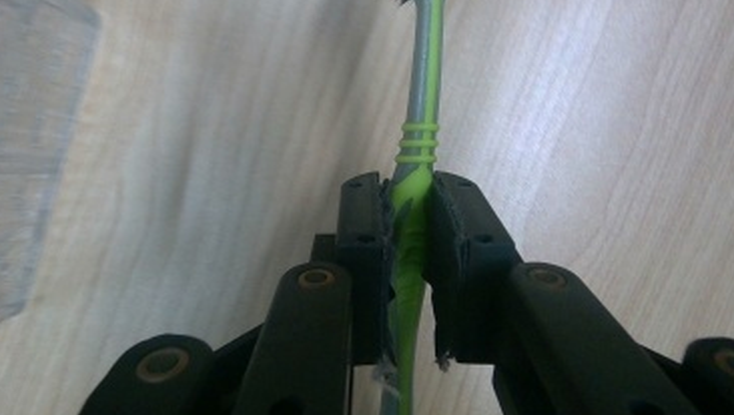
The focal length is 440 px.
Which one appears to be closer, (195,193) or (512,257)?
(512,257)

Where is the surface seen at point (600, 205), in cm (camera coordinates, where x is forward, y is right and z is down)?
(13.1, 7.1, -0.1)

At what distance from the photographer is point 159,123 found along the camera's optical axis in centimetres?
13.0

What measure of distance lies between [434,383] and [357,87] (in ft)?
0.307

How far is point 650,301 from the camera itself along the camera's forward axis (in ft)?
0.438

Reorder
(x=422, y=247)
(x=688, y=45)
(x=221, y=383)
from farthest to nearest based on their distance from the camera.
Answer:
(x=688, y=45) → (x=422, y=247) → (x=221, y=383)

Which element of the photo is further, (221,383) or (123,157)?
(123,157)

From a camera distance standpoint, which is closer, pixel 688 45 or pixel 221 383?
pixel 221 383

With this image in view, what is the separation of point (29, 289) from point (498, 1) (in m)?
0.168

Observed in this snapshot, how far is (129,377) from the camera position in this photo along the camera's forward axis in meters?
0.056

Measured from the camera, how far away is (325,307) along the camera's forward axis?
2.62 inches

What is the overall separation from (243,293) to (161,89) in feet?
0.219

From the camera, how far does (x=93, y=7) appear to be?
12.8cm

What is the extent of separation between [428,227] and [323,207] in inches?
1.66

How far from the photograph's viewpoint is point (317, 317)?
0.211ft

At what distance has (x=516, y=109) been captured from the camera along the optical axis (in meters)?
0.130

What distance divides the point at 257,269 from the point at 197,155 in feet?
0.129

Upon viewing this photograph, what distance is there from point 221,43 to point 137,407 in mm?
108

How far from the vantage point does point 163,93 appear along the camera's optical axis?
130mm

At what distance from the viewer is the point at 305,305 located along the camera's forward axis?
67 mm

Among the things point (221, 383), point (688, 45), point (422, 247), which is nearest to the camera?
point (221, 383)

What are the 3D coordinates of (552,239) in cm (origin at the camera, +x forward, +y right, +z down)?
(13.2, 5.6, 1.0)

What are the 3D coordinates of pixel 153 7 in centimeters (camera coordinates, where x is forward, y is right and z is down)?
(12.8, -6.4, -6.0)
